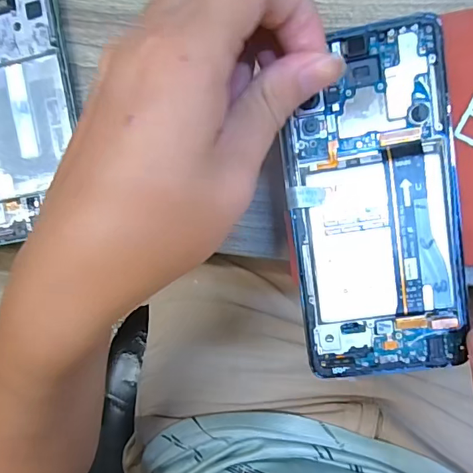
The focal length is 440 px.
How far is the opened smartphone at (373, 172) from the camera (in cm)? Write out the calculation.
Edge pixels: (355, 26), (389, 370)
Physical span across the line of sight: about 16.2 cm
Apparent span = sqrt((389 - 355)^2 + (370 - 26)^2) = 346 px
Depth = focal length * physical span / apparent span = 440 * 16.2 / 346 = 20.6 cm
